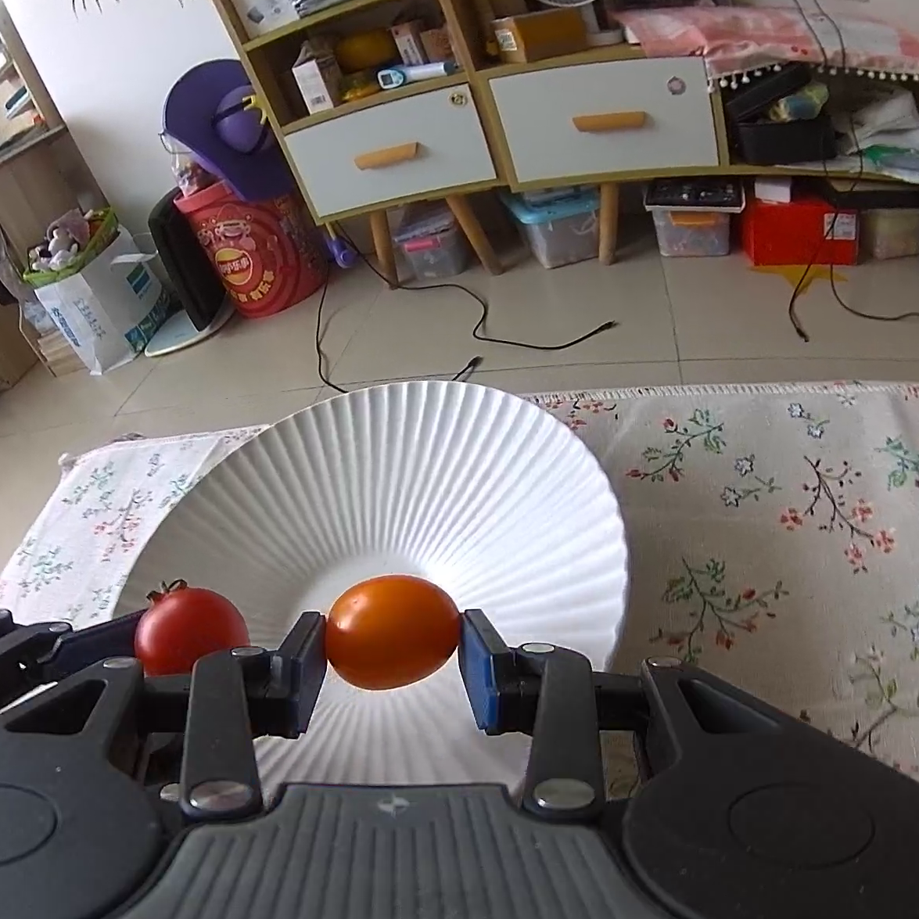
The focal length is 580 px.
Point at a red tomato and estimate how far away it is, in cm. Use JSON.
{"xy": [189, 623], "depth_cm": 16.5}
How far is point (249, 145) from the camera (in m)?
0.985
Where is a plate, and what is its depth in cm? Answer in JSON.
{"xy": [458, 486], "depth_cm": 23.4}
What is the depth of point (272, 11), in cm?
73.8
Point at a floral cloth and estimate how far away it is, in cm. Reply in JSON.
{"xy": [827, 543], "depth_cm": 18.0}
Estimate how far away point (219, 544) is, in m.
0.257
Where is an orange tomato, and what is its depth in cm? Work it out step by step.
Pixel: (393, 630)
Endpoints: (392, 576), (392, 687)
Size in the image = 687 - 576 = 111 px
Real size ~ 2.8 cm
Distance = focal length * real size / size in the image = 580 * 2.8 / 111 = 14.6 cm
